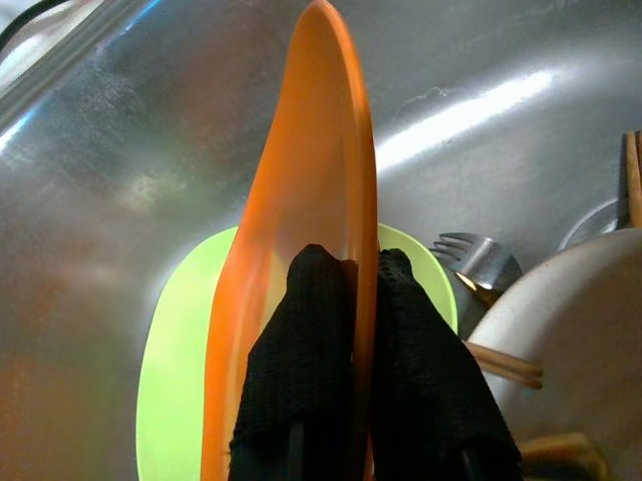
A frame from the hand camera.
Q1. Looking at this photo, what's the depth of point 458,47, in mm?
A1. 244mm

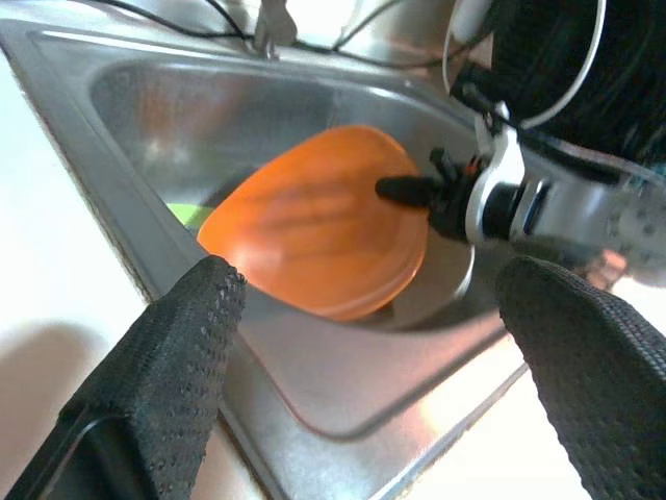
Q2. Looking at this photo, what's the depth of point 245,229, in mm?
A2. 370mm

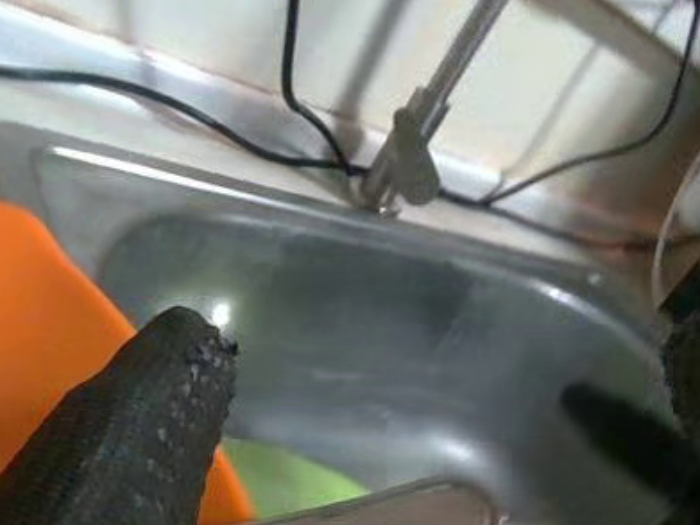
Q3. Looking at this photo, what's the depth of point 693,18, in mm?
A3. 625mm

